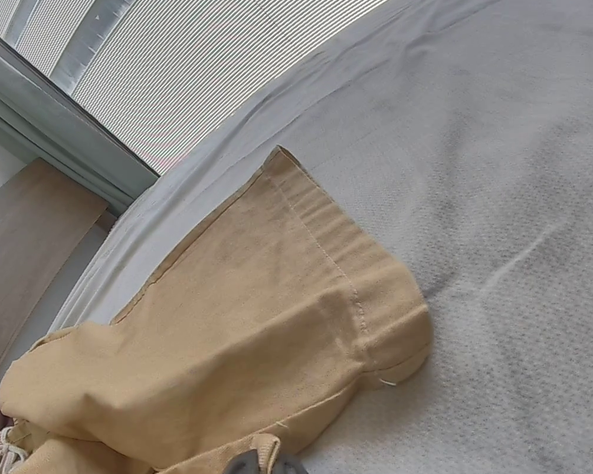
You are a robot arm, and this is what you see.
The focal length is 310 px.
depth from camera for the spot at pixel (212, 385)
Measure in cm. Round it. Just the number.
9
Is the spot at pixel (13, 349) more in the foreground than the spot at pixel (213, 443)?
no
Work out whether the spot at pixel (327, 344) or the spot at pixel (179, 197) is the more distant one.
spot at pixel (179, 197)
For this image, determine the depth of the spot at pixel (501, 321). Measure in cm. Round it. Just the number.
8
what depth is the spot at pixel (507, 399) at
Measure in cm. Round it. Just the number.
6
